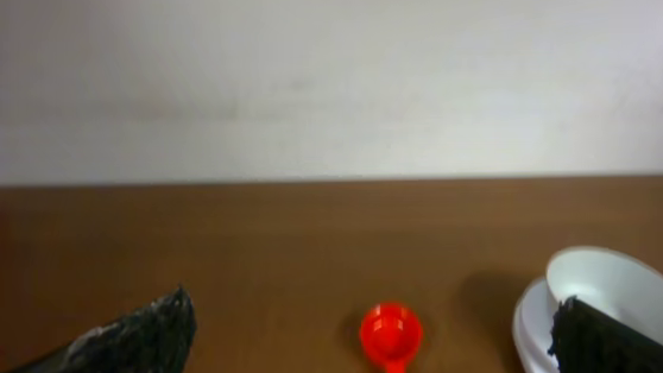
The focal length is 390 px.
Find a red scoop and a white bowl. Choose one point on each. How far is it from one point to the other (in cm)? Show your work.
Red scoop: at (392, 328), depth ≈ 38.8 cm
White bowl: at (613, 282), depth ≈ 39.5 cm
Difference in the image plane ≈ 23.2 cm
Depth difference = 39.5 − 38.8 = 0.7 cm
Straight-line distance = √(difference in the image plane² + depth difference²) = √(23.2² + 0.7²) = 23.2 cm
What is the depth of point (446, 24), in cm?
57.8
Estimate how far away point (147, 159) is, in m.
0.636
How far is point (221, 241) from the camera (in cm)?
52.3
